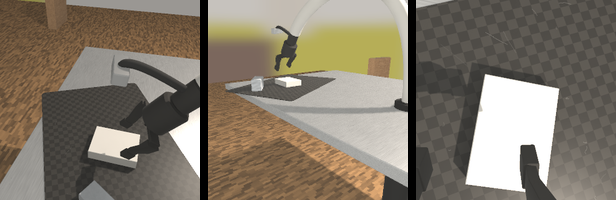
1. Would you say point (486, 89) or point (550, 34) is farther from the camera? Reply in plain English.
For point (486, 89) versus point (550, 34), the deeper object is point (550, 34).
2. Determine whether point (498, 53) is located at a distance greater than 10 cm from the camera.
yep
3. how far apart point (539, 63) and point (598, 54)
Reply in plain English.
A straight line from point (539, 63) to point (598, 54) would be 8.4 cm long.
